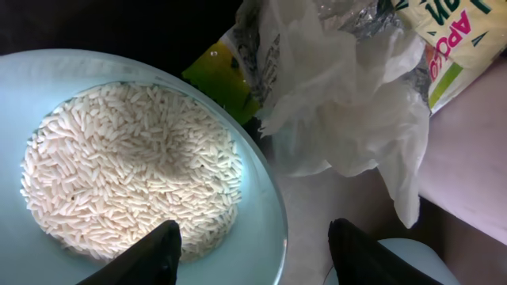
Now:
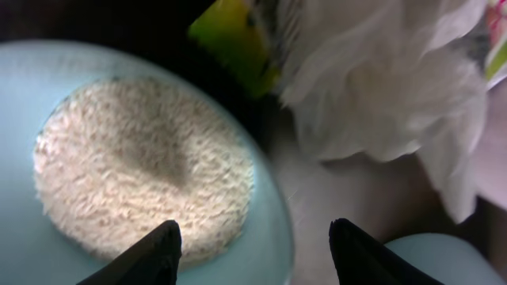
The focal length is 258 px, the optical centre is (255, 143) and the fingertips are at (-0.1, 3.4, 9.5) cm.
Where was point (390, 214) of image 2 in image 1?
[359, 221]
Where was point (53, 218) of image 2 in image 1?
[36, 214]
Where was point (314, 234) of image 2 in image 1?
[297, 237]
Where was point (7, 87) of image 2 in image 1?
[7, 92]
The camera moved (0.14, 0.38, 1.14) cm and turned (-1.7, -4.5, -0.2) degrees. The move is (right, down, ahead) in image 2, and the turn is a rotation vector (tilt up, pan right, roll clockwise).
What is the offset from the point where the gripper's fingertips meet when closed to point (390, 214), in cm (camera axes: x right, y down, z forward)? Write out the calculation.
In image 1: (359, 221)
Lens distortion: small
Corrected for the turn = (359, 221) rotated by (1.7, 4.5, 0.2) degrees = (382, 216)
Disparity in x = 382 − 390 = -8 px, too small to triangulate
Depth by eye ≈ 12.7 cm
Right of the camera = (x − centre x) × depth / focal length = (390 − 255) × 12.7 / 258 = 6.6 cm
Down from the camera = (y − centre y) × depth / focal length = (214 − 143) × 12.7 / 258 = 3.5 cm
Offset = (right, down, depth) − fingertips = (6.6, 3.5, 12.7) − (-0.1, 3.4, 9.5) = (6.7, 0.1, 3.2) cm
Between the fingers? no
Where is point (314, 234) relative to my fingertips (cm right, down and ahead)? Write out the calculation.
In image 1: (297, 237)
Lens distortion: small
Corrected for the turn = (297, 237) rotated by (1.7, 4.5, 0.2) degrees = (317, 230)
Disparity in y = 230 − 234 = -4 px, too small to triangulate
Depth by eye ≈ 13.2 cm
Right of the camera = (x − centre x) × depth / focal length = (314 − 255) × 13.2 / 258 = 3.0 cm
Down from the camera = (y − centre y) × depth / focal length = (234 − 143) × 13.2 / 258 = 4.7 cm
Offset = (right, down, depth) − fingertips = (3.0, 4.7, 13.2) − (-0.1, 3.4, 9.5) = (3.1, 1.3, 3.7) cm
Between the fingers? no
